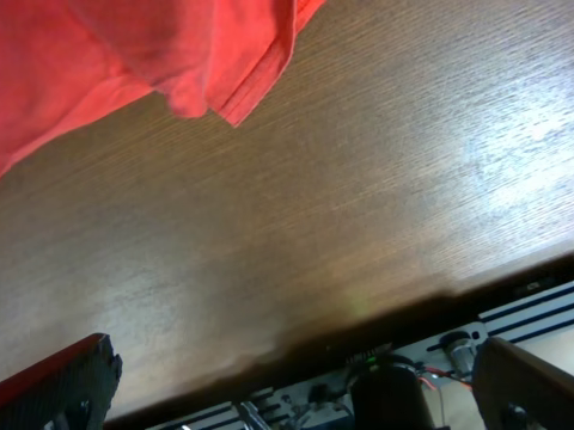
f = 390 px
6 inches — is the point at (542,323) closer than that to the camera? No.
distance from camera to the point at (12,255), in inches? 12.2 inches.
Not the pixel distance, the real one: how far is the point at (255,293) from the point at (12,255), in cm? 19.5 centimeters.
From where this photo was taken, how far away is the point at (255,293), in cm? 33.4 centimeters.
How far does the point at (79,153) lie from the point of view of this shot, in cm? 26.7 centimeters.
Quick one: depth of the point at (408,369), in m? 0.327 meters.
